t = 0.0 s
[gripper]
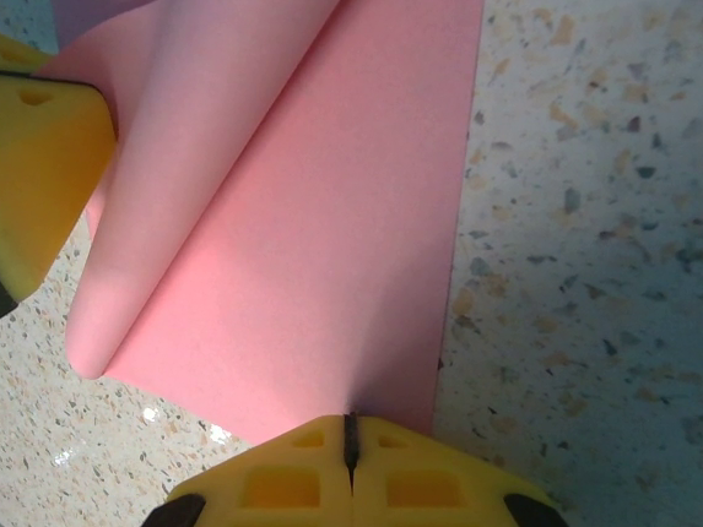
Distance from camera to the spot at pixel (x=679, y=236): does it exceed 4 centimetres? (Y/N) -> Y.
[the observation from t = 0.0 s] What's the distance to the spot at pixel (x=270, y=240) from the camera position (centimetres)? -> 9.1 centimetres.
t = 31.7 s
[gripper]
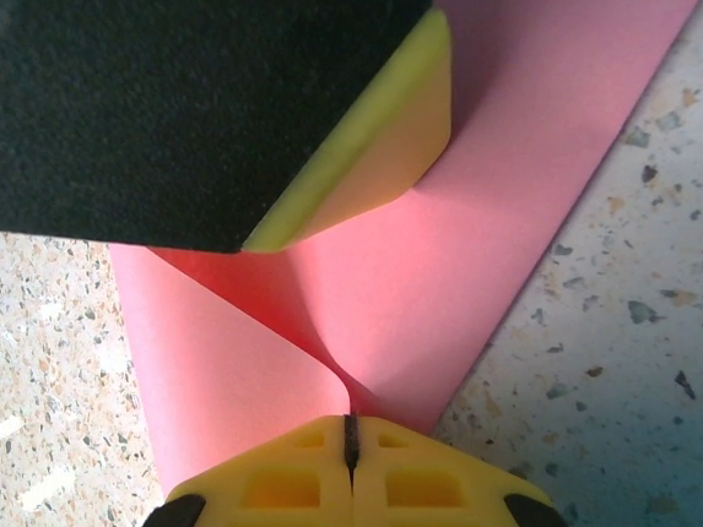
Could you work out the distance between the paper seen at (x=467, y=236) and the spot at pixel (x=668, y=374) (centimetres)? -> 3.7 centimetres.
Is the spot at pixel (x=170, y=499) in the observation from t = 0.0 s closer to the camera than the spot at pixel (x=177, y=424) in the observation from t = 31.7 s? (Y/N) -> Y.
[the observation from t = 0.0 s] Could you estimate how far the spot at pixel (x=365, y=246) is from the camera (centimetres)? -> 8.1 centimetres.
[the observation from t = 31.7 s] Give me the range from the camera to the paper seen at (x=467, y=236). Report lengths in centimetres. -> 8.6 centimetres.
